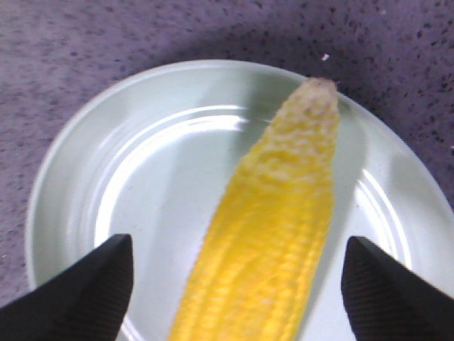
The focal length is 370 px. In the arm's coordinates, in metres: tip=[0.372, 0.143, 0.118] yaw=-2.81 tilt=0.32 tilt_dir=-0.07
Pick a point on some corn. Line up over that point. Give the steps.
Corn: at (271, 234)
Spot straight below the gripper: (243, 258)
Gap right in the picture ≈ 0.008 m
Gap up in the picture ≈ 0.009 m
Picture right, in the arm's axes = (cos(yaw), sin(yaw)) = (cos(-2.81), sin(-2.81)) = (-0.946, -0.326)
Picture up, in the arm's axes = (-sin(yaw), cos(yaw)) = (0.326, -0.946)
Move = gap right × picture right + gap up × picture up = 0.008 × (-0.946, -0.326) + 0.009 × (0.326, -0.946) = (-0.005, -0.011) m
Target = tip + move = (0.372, 0.143) + (-0.005, -0.011) = (0.367, 0.132) m
Distance to move = √((-0.005)² + (-0.011)²) = 0.012 m
Lined up already (within 0.02 m)? 0.012 < 0.02, so yes
